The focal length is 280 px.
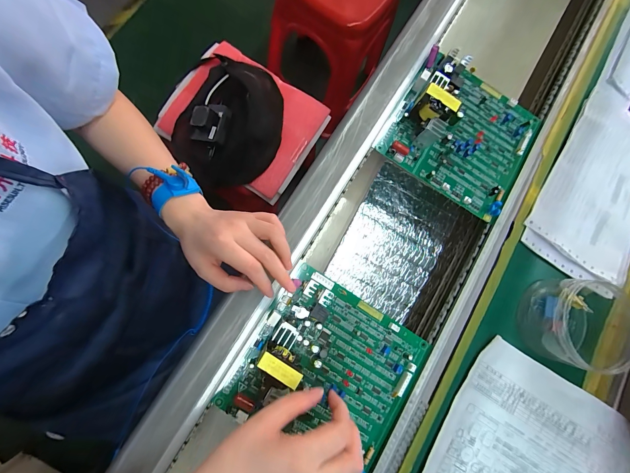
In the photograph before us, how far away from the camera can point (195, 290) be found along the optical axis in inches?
17.11

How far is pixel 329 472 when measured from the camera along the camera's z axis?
20.4 cm

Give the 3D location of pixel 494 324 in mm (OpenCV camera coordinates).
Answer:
(216, 106, 342)

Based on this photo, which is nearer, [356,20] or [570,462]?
[570,462]

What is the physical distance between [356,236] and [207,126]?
0.38 m

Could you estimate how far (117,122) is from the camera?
12.25 inches

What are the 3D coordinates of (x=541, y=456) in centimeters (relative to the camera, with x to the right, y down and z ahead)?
(24.5, 23.8, 30.7)

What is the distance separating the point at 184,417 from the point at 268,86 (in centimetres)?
58.9

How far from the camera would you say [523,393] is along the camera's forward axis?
0.32m

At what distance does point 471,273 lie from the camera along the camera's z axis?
356 millimetres

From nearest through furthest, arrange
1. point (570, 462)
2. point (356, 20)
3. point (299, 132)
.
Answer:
point (570, 462) < point (299, 132) < point (356, 20)

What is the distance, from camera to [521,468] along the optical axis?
305 mm

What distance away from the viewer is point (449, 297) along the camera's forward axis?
355 millimetres

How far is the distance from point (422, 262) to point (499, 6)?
1.977 ft

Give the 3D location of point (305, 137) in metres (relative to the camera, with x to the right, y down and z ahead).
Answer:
(-0.021, -0.218, 0.625)

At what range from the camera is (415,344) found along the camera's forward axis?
33.4 centimetres

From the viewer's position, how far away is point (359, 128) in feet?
1.15

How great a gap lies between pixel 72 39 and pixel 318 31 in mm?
687

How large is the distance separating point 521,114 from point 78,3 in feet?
1.77

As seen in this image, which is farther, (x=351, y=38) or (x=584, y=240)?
(x=351, y=38)

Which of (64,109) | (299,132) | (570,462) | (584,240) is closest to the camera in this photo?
(64,109)

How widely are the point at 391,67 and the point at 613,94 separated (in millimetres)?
325

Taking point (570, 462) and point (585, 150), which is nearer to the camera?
point (570, 462)
